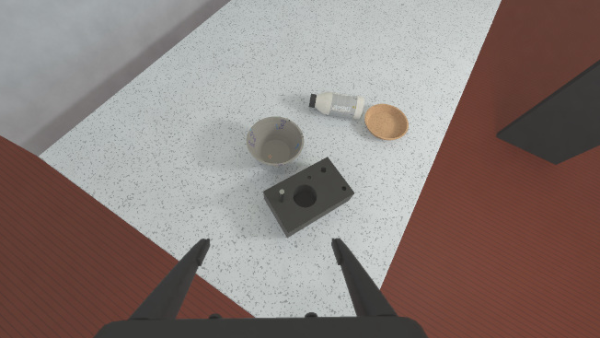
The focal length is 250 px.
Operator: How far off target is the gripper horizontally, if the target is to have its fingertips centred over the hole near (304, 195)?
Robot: 13.6 cm
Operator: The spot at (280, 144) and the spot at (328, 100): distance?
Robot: 14.1 cm
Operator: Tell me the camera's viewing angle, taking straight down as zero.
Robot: 26°
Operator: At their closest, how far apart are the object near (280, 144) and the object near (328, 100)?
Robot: 8.3 cm
